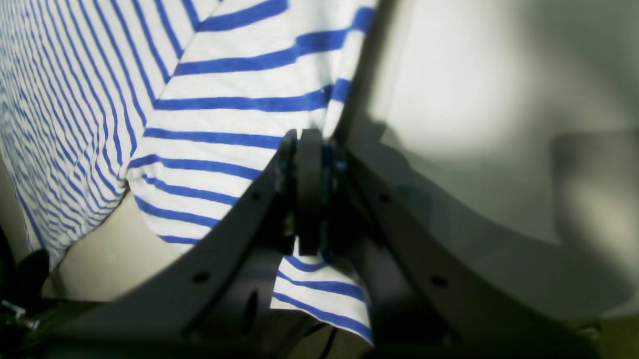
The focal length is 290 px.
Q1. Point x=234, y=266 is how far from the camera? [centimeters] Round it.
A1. Looks like 6 cm.

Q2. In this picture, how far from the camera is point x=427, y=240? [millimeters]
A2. I'd say 68 mm.

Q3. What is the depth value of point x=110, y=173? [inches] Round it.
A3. It's about 9 in away.

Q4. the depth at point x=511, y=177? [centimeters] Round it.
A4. I'd estimate 10 cm.

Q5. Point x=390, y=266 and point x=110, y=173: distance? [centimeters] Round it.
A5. Best guess: 26 cm.

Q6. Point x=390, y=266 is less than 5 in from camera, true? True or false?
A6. True.

